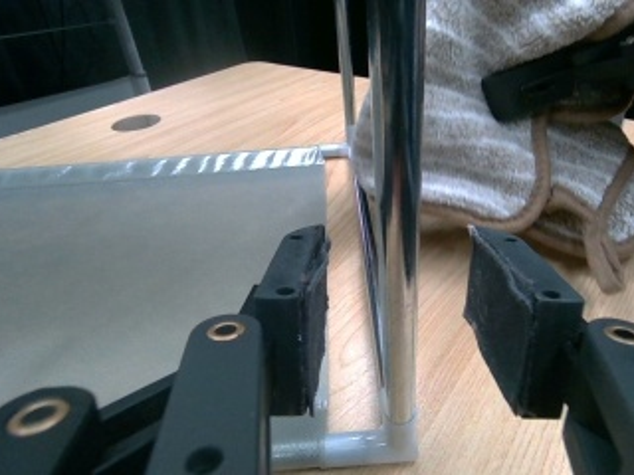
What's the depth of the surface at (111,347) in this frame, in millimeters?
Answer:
216 mm
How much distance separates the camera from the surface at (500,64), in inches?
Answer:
8.0 in
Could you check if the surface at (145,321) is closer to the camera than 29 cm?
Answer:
yes
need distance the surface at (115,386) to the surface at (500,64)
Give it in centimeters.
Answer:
23.3 cm
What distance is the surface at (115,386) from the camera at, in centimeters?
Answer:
19.6 cm
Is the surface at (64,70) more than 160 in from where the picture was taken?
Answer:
no
